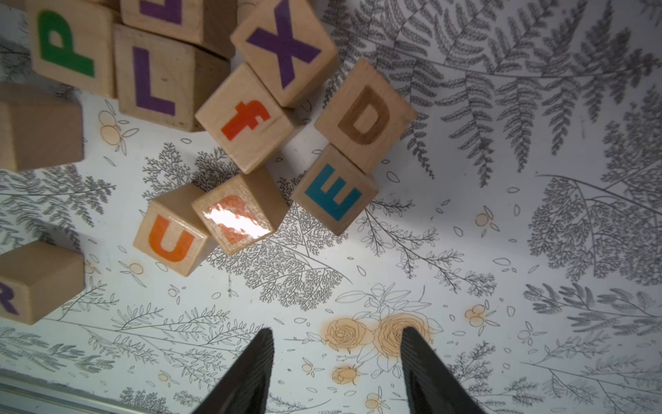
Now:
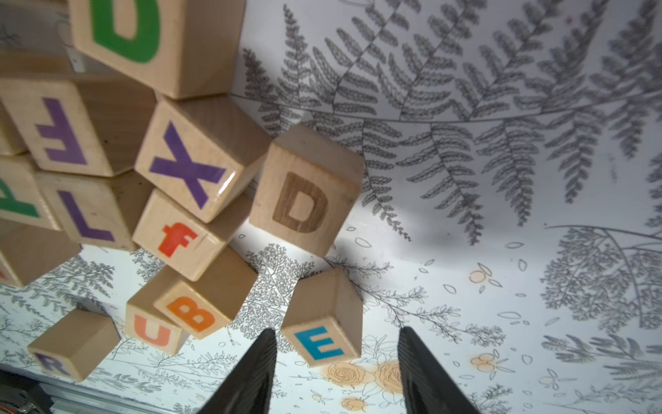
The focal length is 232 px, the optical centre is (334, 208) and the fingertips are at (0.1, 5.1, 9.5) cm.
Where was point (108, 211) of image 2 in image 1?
[183, 79]
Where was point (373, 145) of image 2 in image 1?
[420, 83]
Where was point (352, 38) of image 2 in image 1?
out of view
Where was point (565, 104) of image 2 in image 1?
[557, 72]
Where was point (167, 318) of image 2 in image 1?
[201, 223]
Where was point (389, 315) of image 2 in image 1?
[401, 259]
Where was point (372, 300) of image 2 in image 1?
[389, 241]
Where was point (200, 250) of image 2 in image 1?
[267, 135]
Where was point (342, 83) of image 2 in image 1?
[406, 24]
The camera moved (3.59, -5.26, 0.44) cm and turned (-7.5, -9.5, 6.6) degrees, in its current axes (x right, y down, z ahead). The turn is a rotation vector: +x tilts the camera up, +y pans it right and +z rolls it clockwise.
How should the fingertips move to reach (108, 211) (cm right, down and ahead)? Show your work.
Same point in image 1: (183, 79)
Lens distortion: small
Without the rotation = (183, 79) rotated by (7.5, 9.5, -6.6) degrees = (209, 67)
Shift in y = 67 - 211 = -144 px
Pixels from centre = 67 - 208 = -141 px
Depth = (focal length * move down - pixels from centre * move ahead) / shift = (232 * (-5.26) - (-141) * 0.44) / (-144) = (-1220.32 - (-62.04)) / (-144) = -1158.28 / (-144) = 8.0 cm
Right of the camera = (x - centre x) * depth / focal length = (108 - 334) * 8.0 / 232 = -7.8 cm
Down from the camera = (y - centre y) * depth / focal length = (211 - 208) * 8.0 / 232 = 0.1 cm
From the fingertips = (right, down, depth) - fingertips = (-7.8, 0.1, 8.0) - (0.1, 5.1, 9.5) = (-7.9, -5.0, -1.5) cm
Between the fingers? no
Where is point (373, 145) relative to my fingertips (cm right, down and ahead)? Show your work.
Same point in image 1: (420, 83)
Lens distortion: small
Without the rotation = (420, 83) rotated by (7.5, 9.5, -6.6) degrees = (458, 15)
Shift in y = 15 - 145 = -130 px
Pixels from centre = 15 - 208 = -193 px
Depth = (focal length * move down - pixels from centre * move ahead) / shift = (232 * (-5.26) - (-193) * 0.44) / (-130) = (-1220.32 - (-84.92)) / (-130) = -1135.4 / (-130) = 8.7 cm
Right of the camera ≈ 1.5 cm
Down from the camera ≈ -2.2 cm
From the fingertips = (right, down, depth) - fingertips = (1.5, -2.2, 8.7) - (0.1, 5.1, 9.5) = (1.4, -7.3, -0.8) cm
Between the fingers? no
